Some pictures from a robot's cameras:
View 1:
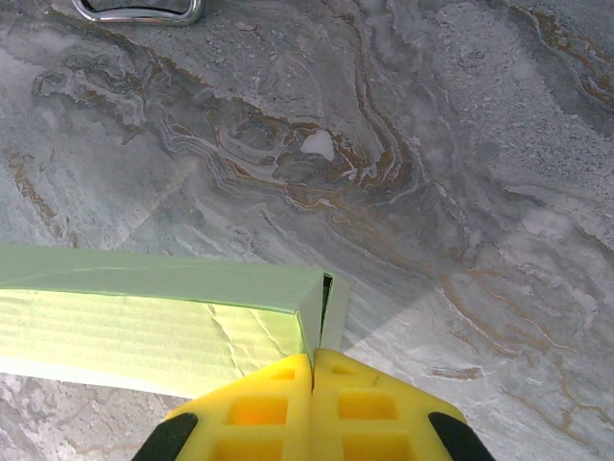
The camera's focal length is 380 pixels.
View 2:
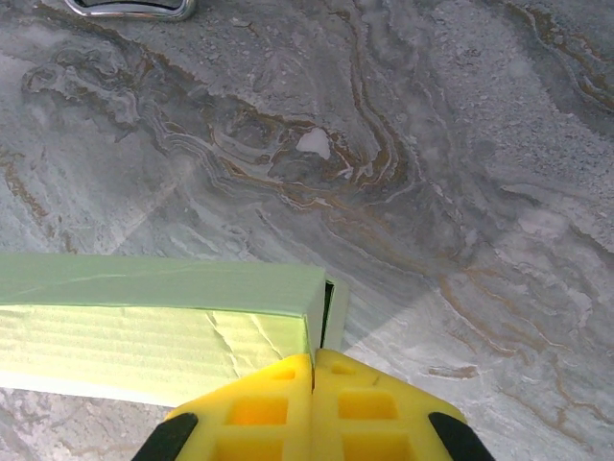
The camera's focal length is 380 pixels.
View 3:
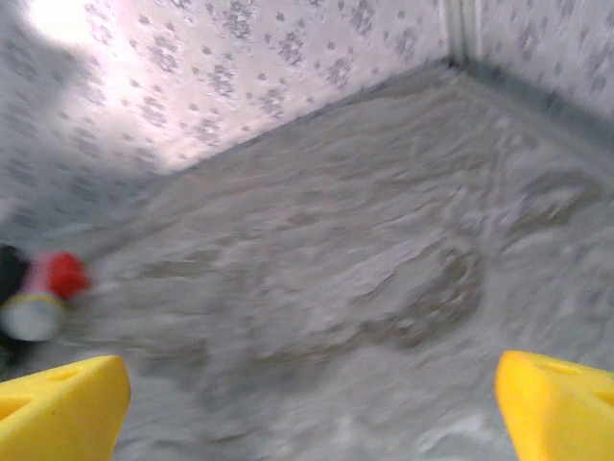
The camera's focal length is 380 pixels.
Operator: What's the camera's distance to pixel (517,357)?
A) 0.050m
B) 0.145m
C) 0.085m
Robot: C
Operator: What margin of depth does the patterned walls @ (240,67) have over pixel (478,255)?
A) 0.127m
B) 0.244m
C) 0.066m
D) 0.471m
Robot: B
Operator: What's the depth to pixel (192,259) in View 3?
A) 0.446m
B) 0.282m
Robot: A
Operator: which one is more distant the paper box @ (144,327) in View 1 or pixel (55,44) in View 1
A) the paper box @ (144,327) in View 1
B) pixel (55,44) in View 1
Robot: B
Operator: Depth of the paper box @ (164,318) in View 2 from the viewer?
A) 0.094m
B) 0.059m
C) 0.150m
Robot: A
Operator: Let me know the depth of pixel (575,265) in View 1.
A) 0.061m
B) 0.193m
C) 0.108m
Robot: B
